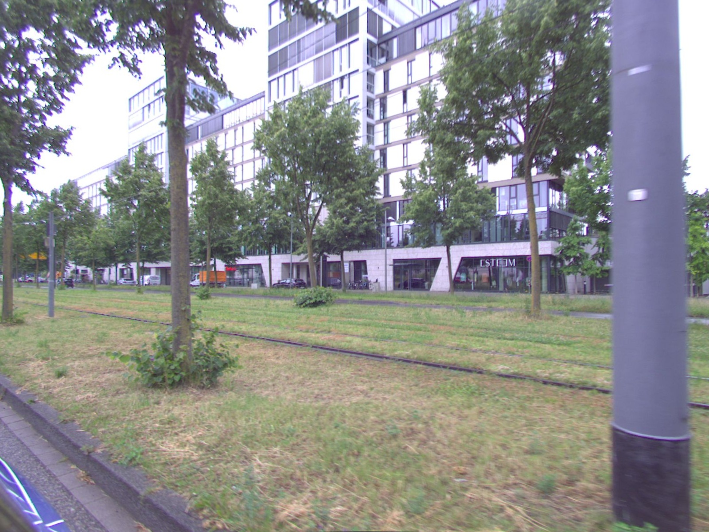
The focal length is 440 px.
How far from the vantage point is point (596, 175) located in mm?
23716

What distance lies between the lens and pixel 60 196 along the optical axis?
48.6 meters

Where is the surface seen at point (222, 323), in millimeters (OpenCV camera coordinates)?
(-4184, 1783, 14257)

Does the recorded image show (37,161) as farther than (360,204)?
No

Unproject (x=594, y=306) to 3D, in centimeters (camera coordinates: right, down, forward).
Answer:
(1109, 181, 2002)

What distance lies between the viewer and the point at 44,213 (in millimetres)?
46030

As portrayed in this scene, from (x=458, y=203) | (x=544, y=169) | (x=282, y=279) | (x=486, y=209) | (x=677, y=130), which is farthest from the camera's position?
(x=282, y=279)

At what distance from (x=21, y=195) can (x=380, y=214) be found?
24395 mm

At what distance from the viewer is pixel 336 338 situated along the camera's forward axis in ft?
34.6

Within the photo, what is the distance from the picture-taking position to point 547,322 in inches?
510

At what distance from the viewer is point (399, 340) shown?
9858 millimetres

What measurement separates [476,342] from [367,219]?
26.2 m

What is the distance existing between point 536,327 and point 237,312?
41.0 feet

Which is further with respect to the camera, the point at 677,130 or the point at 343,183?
the point at 343,183

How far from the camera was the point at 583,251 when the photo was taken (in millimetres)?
36171

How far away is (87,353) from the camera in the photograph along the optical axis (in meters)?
8.42

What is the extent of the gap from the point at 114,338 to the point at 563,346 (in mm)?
10239

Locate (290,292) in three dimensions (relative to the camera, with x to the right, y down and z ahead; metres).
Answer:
(-5.55, 2.32, 39.21)

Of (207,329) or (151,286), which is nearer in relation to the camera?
(207,329)

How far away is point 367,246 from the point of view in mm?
34526

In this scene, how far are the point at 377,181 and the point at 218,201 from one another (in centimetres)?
1068

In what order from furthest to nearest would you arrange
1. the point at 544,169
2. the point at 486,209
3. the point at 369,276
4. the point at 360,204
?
the point at 369,276 → the point at 486,209 → the point at 360,204 → the point at 544,169

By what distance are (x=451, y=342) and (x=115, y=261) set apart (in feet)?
238
